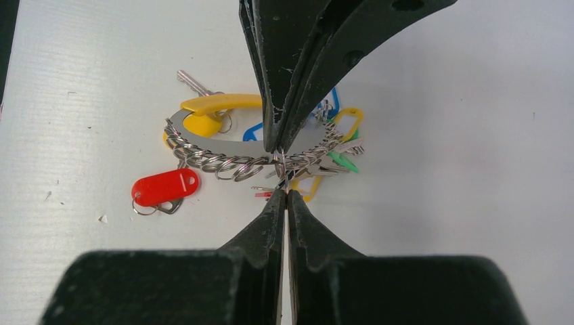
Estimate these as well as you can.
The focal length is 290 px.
Q: Would you mind estimating how wide the red-tagged key at pixel <162, 187> is (metres)? A rough figure will do. Reply in plain English.
A: It's about 0.02 m across.
Q: Check the length of the red-tagged key at pixel <162, 187>. I need it in metres. A rough figure will do. Reply in plain English.
A: 0.05 m or so.
